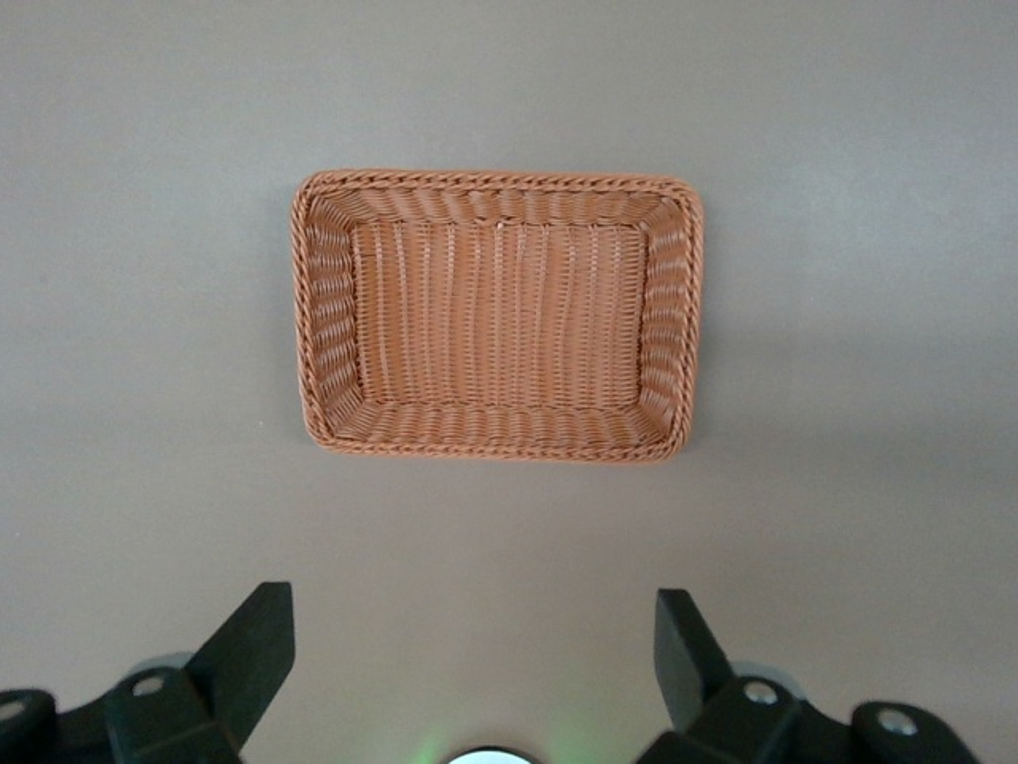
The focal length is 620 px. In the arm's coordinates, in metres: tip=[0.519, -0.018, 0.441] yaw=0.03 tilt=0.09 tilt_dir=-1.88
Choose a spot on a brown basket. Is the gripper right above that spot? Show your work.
Brown basket: pixel (489, 314)
Where the gripper would land: (516, 376)
Gap right in the image ≈ -0.024 m
Gap up in the image ≈ 0.060 m
Image right, in the arm's axes = (cos(yaw), sin(yaw)) = (cos(0.03), sin(0.03)) = (1.000, 0.030)
Image up, in the arm's axes = (-sin(yaw), cos(yaw)) = (-0.030, 1.000)
Move = gap right · image right + gap up · image up = -0.024 · (1.000, 0.030) + 0.060 · (-0.030, 1.000) = (-0.026, 0.059) m
Target = tip + move = (0.519, -0.018) + (-0.026, 0.059) = (0.493, 0.041) m
Length of the move = √((-0.026)² + 0.059²) = 0.064 m
Lined up (within 0.02 m)? 0.064 ≥ 0.02, so no
